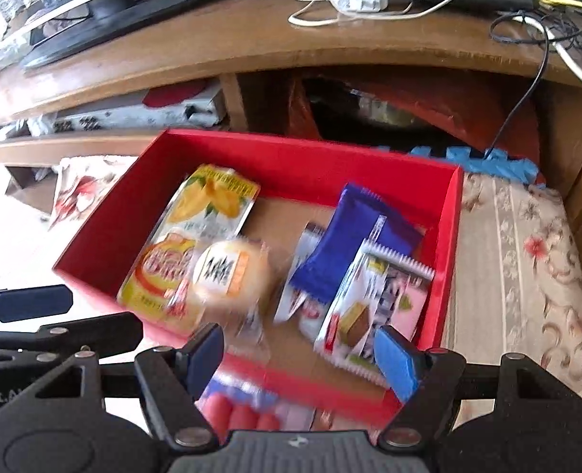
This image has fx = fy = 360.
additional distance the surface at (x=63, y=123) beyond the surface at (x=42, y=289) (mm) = 288
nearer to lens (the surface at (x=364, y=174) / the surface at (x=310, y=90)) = surface at (x=364, y=174)
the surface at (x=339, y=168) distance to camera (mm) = 289
